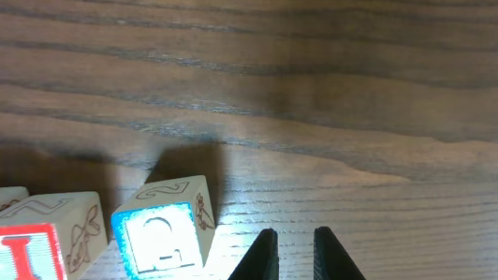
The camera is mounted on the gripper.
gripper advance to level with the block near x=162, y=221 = 0.02 m
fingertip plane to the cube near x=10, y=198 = 0.03 m
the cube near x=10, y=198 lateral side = left
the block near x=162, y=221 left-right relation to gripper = left
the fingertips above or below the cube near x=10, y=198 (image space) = below
